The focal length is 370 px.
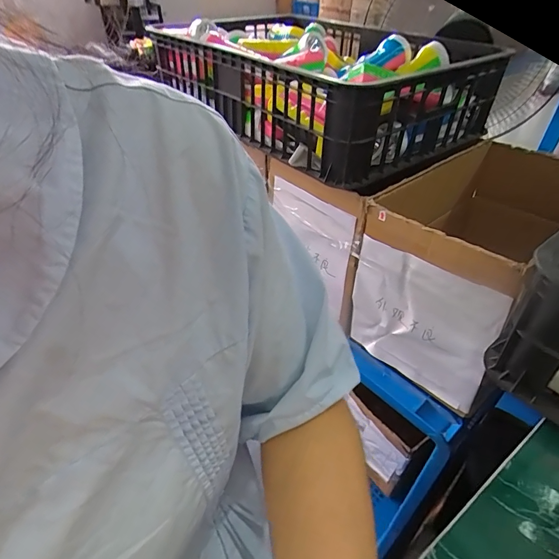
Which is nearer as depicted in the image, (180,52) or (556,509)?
(556,509)

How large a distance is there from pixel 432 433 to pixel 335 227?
12.68 inches

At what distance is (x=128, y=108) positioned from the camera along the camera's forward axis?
0.170 metres

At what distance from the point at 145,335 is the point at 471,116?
0.661 m

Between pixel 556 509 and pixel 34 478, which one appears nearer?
pixel 34 478

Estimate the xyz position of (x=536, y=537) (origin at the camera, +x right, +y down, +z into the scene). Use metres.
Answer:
(0.184, 0.185, 0.269)

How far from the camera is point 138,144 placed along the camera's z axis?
0.558ft

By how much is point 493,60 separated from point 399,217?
27.8 cm

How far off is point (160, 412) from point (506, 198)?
0.732 m

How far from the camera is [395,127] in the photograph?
53.0cm

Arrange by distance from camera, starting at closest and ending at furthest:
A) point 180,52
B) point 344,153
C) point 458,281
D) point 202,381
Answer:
point 202,381 → point 458,281 → point 344,153 → point 180,52

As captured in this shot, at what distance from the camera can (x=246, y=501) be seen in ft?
1.061

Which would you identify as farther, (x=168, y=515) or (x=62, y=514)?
(x=168, y=515)

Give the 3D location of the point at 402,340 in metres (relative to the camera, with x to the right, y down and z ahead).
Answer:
(0.180, 0.090, 0.550)

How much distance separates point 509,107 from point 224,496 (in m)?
0.827

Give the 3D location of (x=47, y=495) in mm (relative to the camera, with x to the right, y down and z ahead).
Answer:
(-104, 97, 168)

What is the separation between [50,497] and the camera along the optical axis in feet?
0.553

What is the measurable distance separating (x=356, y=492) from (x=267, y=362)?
3.84 inches

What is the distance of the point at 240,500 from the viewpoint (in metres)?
0.319

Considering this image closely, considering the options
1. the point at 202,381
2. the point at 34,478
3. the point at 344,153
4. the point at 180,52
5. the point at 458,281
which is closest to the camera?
the point at 34,478

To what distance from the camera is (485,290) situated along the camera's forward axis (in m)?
0.419

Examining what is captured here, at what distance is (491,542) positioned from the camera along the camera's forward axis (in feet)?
0.875

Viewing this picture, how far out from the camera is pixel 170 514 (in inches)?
8.40
